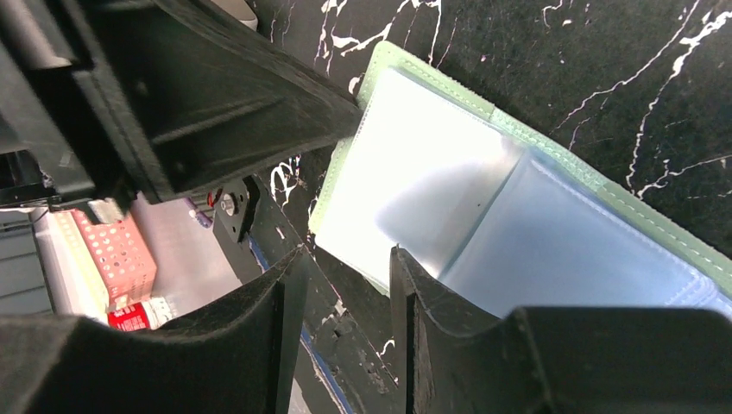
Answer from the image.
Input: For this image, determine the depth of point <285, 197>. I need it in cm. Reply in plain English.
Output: It's 26.4 centimetres away.
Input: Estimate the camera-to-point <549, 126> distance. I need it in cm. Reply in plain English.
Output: Estimated at 12.5 centimetres.
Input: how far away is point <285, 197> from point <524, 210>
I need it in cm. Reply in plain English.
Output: Roughly 17.4 centimetres in a straight line.
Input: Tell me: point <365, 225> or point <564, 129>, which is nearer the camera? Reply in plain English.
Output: Point <564, 129> is nearer the lens.
